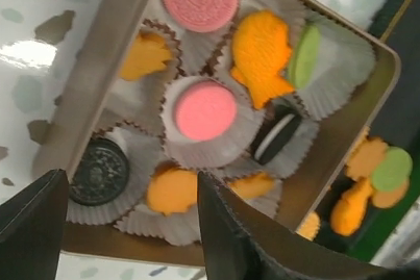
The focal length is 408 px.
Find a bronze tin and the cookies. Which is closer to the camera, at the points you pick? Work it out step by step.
Bronze tin: pixel (86, 72), depth ≈ 22.0 cm
Cookies: pixel (205, 111), depth ≈ 27.8 cm
Depths: 22.0 < 27.8
Answer: bronze tin
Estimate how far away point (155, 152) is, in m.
0.268
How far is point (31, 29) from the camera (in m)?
0.226
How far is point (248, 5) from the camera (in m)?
0.254
